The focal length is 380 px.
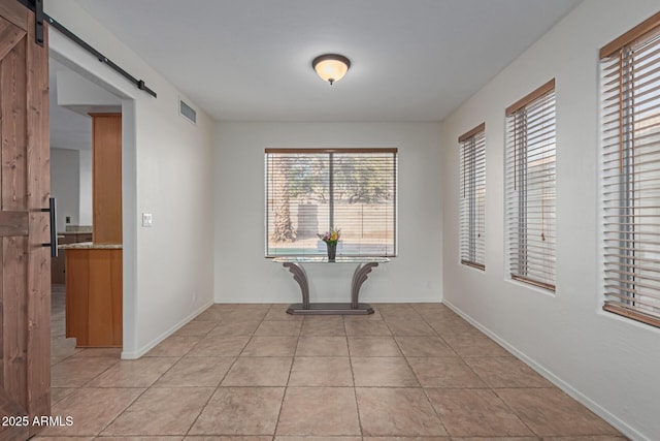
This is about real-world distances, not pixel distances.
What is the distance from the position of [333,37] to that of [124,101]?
1889 millimetres

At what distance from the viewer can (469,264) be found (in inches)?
178

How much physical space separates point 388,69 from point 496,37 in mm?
991

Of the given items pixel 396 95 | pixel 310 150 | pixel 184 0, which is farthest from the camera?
pixel 310 150

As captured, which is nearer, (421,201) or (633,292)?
(633,292)

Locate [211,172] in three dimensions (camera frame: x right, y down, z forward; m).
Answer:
(-1.69, -0.68, 5.41)

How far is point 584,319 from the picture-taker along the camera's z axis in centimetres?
246

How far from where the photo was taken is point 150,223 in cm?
352

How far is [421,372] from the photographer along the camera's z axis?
3006 millimetres

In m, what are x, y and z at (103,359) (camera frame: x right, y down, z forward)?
(-1.98, 1.22, 3.30)

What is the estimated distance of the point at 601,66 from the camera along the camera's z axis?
7.68 ft

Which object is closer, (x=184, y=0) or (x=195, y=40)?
(x=184, y=0)

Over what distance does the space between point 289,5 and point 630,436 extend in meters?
3.29

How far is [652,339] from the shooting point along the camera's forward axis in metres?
1.94

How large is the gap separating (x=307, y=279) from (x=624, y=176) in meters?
4.02

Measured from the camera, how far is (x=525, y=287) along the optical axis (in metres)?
3.20

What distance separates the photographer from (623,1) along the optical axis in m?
2.16

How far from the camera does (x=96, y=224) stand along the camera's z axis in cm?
380

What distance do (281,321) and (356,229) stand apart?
1786mm

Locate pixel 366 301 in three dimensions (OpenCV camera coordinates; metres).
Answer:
(0.54, 1.18, 5.54)

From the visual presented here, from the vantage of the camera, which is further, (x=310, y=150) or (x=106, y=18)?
(x=310, y=150)

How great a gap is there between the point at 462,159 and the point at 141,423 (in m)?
4.28

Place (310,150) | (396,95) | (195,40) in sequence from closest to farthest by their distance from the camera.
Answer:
1. (195,40)
2. (396,95)
3. (310,150)
